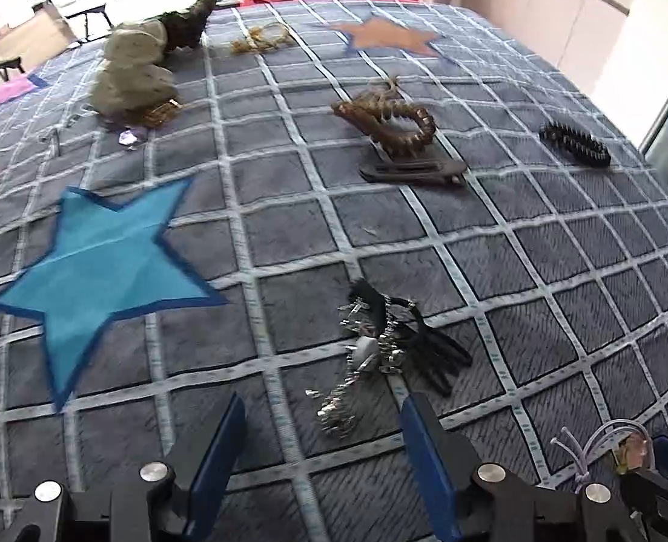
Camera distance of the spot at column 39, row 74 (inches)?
~12.3 in
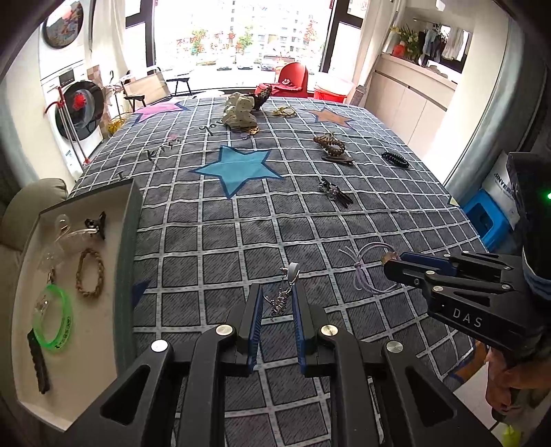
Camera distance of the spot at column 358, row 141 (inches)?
~16.2 in
